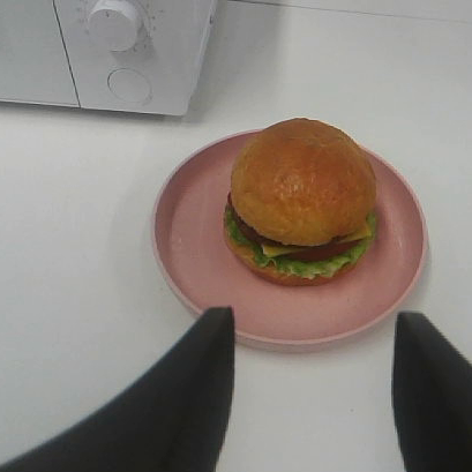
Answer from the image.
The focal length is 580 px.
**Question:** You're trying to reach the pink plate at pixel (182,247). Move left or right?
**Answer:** Left

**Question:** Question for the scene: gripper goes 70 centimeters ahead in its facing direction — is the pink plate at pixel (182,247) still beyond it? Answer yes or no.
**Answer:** No

